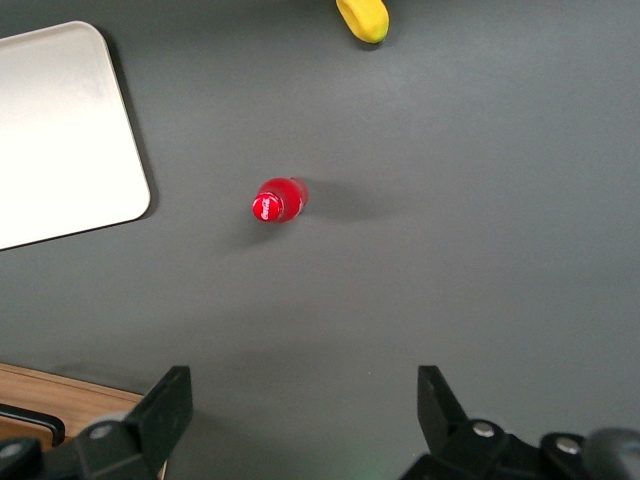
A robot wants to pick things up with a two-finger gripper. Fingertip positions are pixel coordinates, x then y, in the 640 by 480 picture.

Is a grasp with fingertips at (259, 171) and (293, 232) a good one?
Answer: Yes

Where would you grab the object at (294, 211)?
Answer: [[253, 176], [295, 229]]

